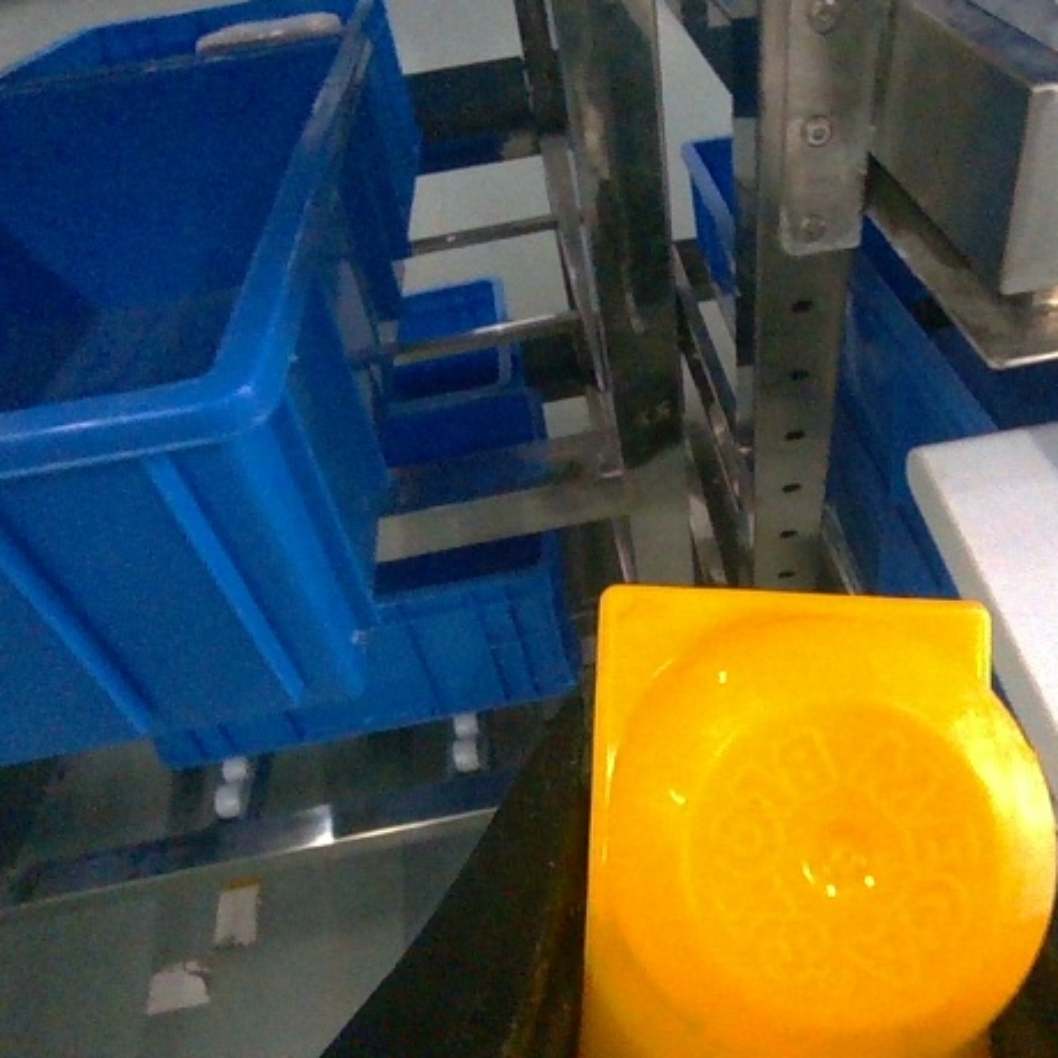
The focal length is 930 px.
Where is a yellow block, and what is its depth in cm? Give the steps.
Pixel: (808, 838)
Edge pixels: (592, 825), (1054, 825)
Apparent span = 1054 - 592 = 462 px
Actual span ~ 3.2 cm
Depth = focal length * actual span / apparent span = 930 * 3.2 / 462 = 6.4 cm
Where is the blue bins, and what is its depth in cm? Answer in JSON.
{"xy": [132, 415], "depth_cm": 28.4}
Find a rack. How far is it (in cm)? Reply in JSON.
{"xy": [808, 256], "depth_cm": 46.7}
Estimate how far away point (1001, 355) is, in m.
0.342
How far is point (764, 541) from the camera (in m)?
0.621
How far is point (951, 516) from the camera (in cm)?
40.6
